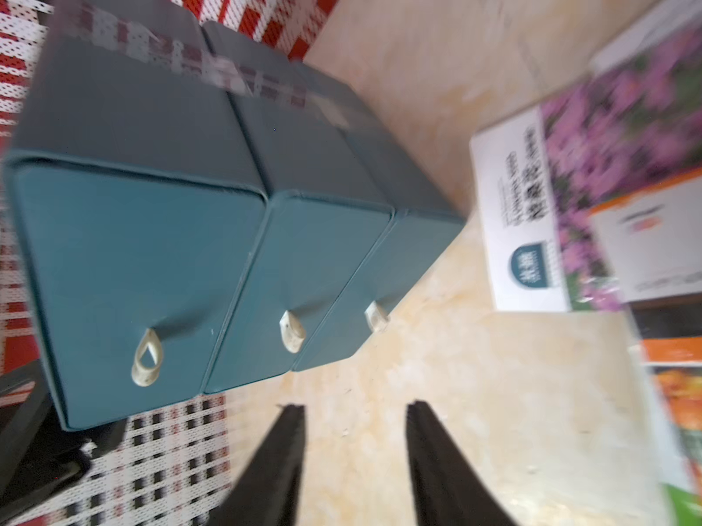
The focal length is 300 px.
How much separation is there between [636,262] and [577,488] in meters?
0.119

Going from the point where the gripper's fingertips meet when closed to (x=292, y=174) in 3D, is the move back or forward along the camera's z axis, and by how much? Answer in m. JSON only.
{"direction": "forward", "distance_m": 0.037}

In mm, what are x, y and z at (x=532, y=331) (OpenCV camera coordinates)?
(110, 39, 180)

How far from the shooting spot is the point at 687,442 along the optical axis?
13.2cm

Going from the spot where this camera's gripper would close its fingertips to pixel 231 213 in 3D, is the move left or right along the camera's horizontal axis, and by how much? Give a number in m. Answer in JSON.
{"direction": "left", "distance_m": 0.047}

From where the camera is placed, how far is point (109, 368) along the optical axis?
0.498 ft

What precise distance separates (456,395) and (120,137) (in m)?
0.237

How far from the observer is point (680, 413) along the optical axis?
0.437 ft

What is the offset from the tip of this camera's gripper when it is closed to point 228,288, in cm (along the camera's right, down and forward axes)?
(-6.1, -3.8, 5.0)

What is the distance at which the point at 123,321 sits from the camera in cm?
13.3

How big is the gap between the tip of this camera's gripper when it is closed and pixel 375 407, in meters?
0.212

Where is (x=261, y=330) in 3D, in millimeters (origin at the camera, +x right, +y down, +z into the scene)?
(-58, 41, 190)

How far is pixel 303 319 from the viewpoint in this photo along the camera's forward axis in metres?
0.205

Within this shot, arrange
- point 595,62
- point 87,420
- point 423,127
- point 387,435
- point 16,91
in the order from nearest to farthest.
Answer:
point 595,62, point 87,420, point 423,127, point 387,435, point 16,91

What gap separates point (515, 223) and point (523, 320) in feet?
0.186

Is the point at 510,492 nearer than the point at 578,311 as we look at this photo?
No

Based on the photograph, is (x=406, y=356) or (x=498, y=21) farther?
(x=406, y=356)

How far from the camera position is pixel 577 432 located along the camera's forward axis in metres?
0.164

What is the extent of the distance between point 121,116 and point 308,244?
8.5cm

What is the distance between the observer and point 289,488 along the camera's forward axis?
7.9 centimetres

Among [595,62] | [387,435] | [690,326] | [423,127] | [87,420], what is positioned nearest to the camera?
[690,326]

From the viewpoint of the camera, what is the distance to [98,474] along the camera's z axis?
601 millimetres

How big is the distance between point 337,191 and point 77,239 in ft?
0.325

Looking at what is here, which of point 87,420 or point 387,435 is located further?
point 387,435

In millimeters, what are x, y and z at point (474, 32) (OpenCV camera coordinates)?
(88, -153, 209)

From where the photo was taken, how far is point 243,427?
0.604 m

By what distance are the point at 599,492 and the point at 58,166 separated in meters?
0.264
